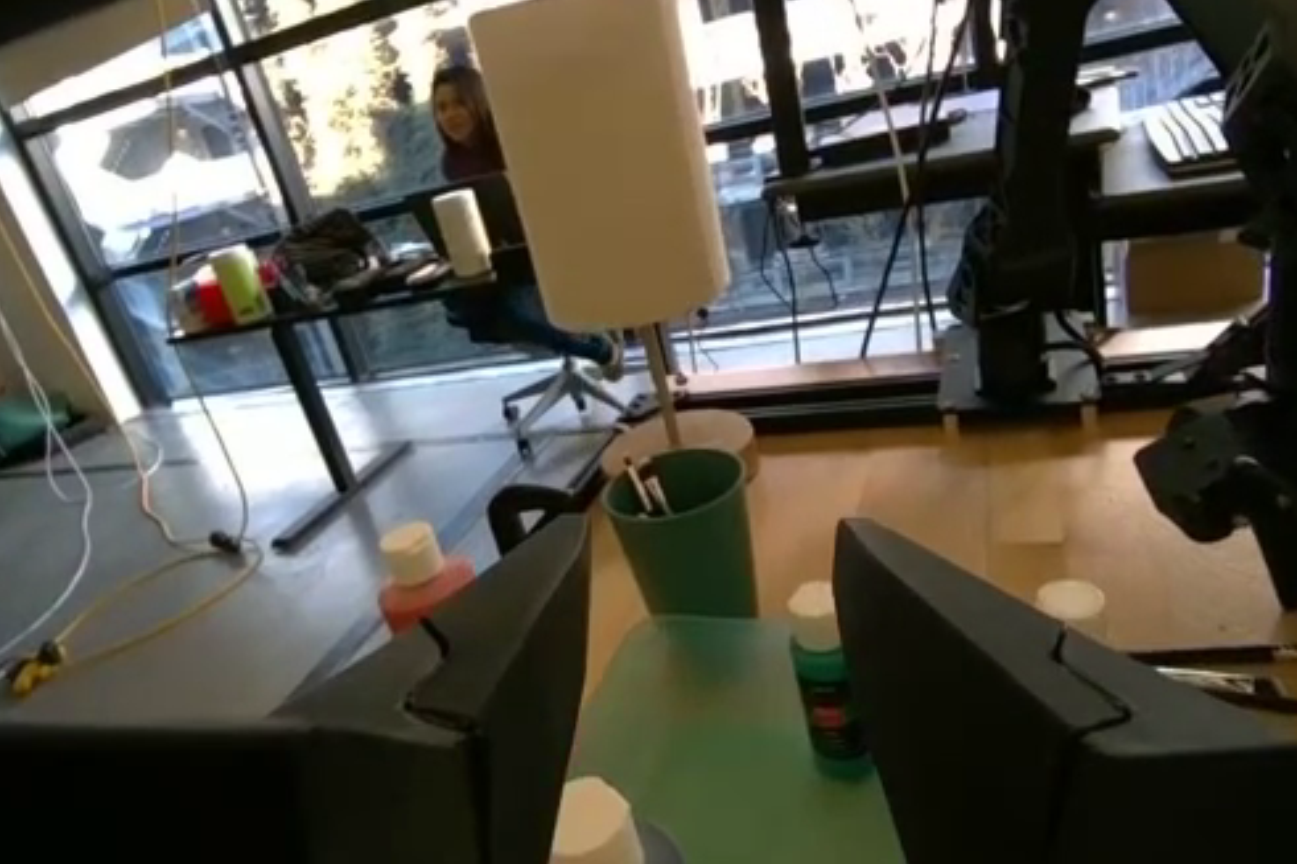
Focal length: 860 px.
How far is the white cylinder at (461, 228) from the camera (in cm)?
223.6
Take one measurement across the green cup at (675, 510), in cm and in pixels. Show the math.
Real size: about 10.1 cm
Opposite edges: (670, 453), (686, 613)
Size in the image = sqrt((686 - 670)^2 + (613 - 453)^2) = 161 px
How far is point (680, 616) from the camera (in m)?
0.472
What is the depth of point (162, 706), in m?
2.181
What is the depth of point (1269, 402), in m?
0.396
